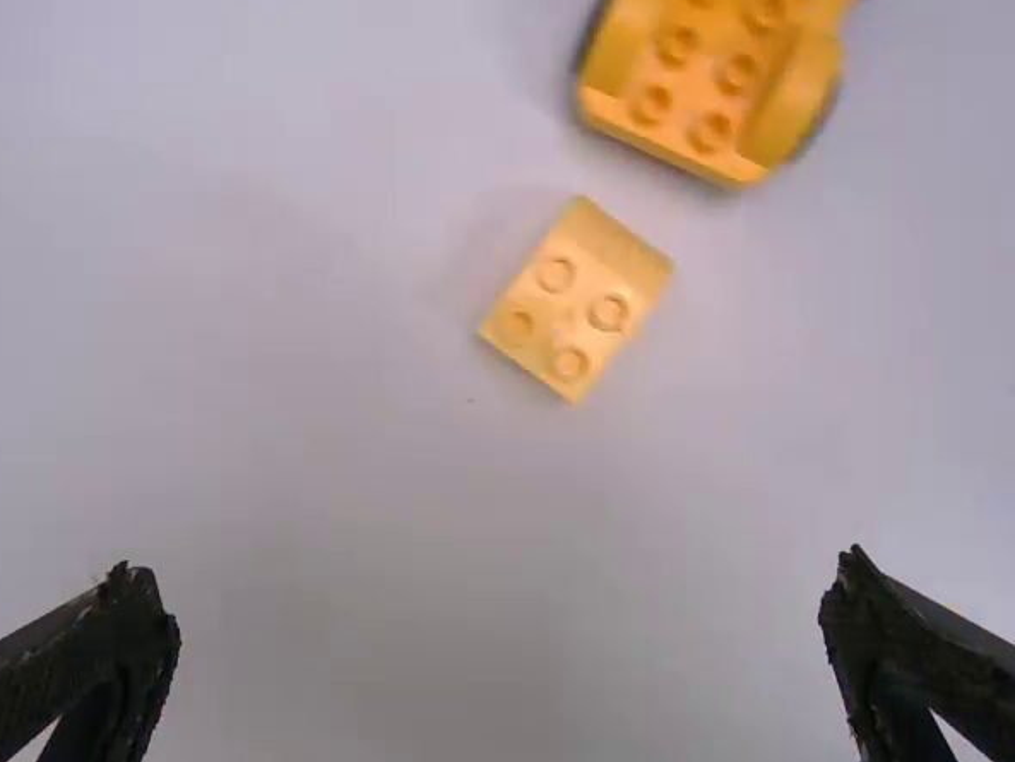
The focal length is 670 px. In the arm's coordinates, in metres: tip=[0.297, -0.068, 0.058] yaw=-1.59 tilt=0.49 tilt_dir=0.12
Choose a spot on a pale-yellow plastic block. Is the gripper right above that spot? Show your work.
Pale-yellow plastic block: pixel (575, 305)
Where the gripper would land: (509, 493)
Offset right in the picture ≈ 0.017 m
Offset up in the picture ≈ 0.049 m
Picture right, in the arm's axes = (cos(yaw), sin(yaw)) = (cos(-1.59), sin(-1.59)) = (-0.019, -1.000)
Picture up, in the arm's axes = (-sin(yaw), cos(yaw)) = (1.000, -0.019)
Move = offset right × picture right + offset up × picture up = 0.017 × (-0.019, -1.000) + 0.049 × (1.000, -0.019) = (0.049, -0.018) m
New position = tip + move = (0.297, -0.068) + (0.049, -0.018) = (0.346, -0.086) m
Length of the move = √(0.049² + (-0.018)²) = 0.052 m
Lined up (within 0.02 m)? 0.052 ≥ 0.02, so no
